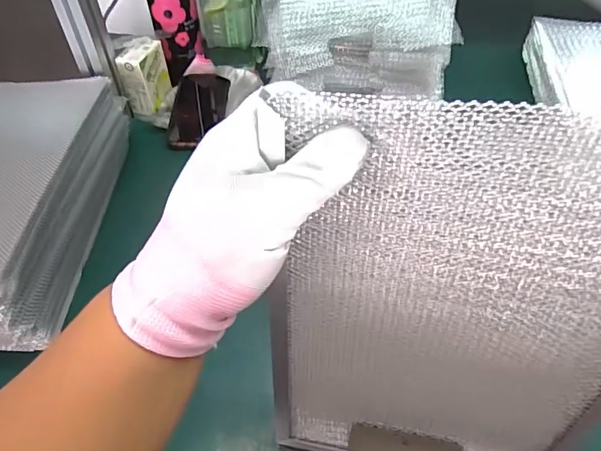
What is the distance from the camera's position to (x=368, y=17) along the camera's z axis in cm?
53.9

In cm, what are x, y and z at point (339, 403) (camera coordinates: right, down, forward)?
(3.0, 13.8, 36.7)

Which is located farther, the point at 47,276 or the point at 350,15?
the point at 350,15

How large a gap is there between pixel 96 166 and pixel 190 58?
0.909 feet

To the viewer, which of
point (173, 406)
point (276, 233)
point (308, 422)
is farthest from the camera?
point (308, 422)

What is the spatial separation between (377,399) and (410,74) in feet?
1.23

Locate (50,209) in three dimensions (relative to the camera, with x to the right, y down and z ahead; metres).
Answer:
(-0.272, -0.018, 0.487)

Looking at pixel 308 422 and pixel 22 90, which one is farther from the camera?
pixel 22 90

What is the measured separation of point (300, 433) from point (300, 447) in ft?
0.06

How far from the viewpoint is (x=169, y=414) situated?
0.797ft

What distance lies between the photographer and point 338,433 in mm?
398

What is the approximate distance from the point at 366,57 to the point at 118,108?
34.2 centimetres

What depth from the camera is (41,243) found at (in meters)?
0.47

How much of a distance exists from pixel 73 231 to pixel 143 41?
1.068ft

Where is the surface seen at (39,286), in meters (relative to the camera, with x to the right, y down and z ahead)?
(-0.269, 0.063, 0.463)

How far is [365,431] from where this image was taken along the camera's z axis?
0.39 meters

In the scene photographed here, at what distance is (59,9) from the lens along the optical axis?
1.907ft

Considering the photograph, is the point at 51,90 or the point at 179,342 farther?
the point at 51,90

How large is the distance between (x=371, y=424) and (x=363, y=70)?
413 millimetres

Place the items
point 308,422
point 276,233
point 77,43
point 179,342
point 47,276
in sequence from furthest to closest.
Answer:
point 77,43, point 47,276, point 308,422, point 179,342, point 276,233

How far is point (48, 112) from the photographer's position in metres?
0.68

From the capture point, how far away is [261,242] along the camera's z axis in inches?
7.58

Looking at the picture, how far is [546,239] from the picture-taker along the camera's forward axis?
0.803ft
